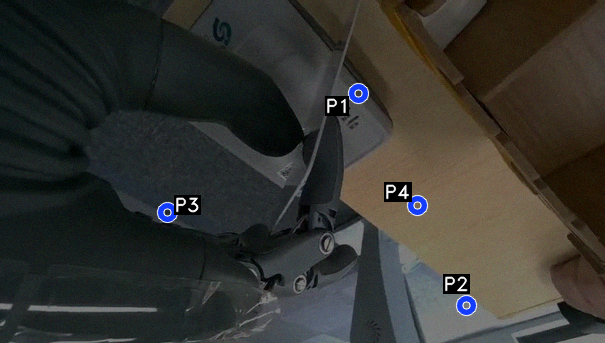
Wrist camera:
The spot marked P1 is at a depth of 0.173 m.
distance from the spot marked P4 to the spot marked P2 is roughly 2.776 m
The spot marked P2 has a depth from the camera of 2.534 m.
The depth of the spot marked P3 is 1.422 m.
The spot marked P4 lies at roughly 0.290 m from the camera.
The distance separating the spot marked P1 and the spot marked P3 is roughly 1.429 m.
